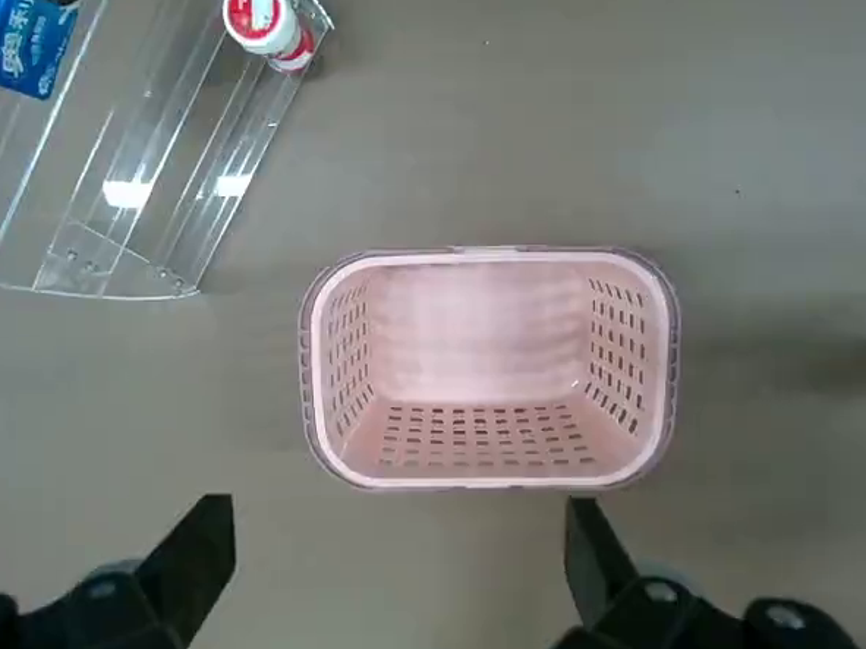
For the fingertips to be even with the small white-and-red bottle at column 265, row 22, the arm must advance 34.0 cm.
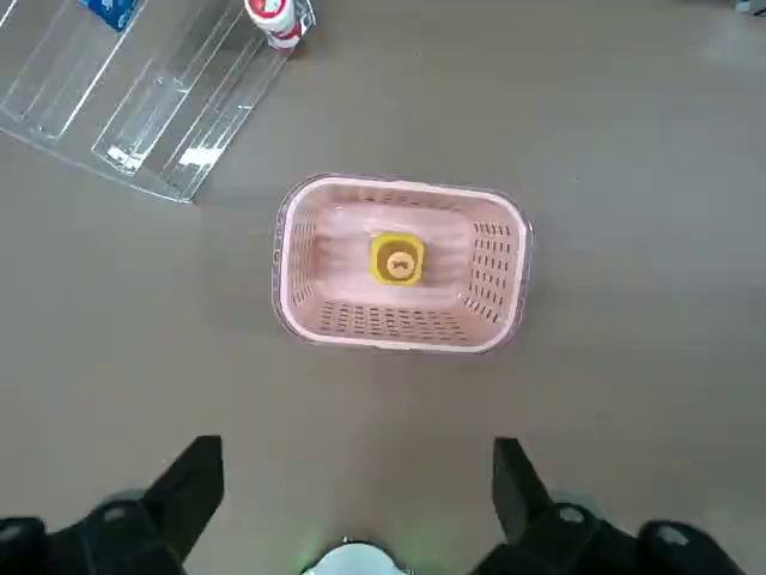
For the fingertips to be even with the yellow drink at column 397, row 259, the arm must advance 34.6 cm.
